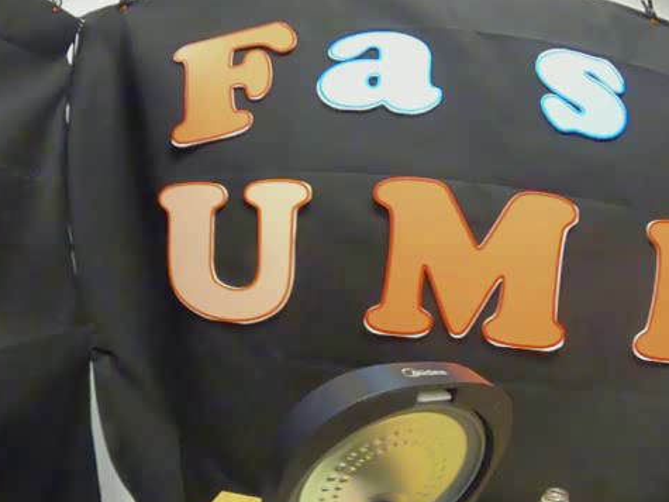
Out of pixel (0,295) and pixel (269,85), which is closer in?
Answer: pixel (0,295)
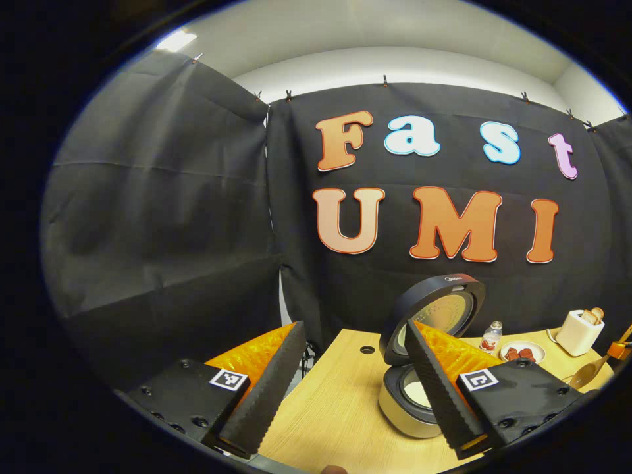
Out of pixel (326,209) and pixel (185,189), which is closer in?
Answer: pixel (185,189)
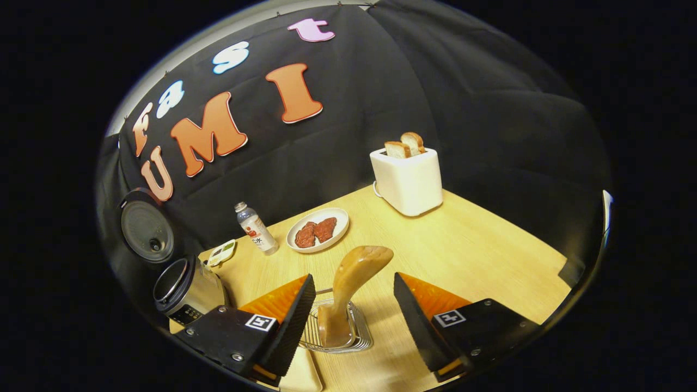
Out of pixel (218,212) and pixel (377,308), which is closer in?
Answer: pixel (377,308)
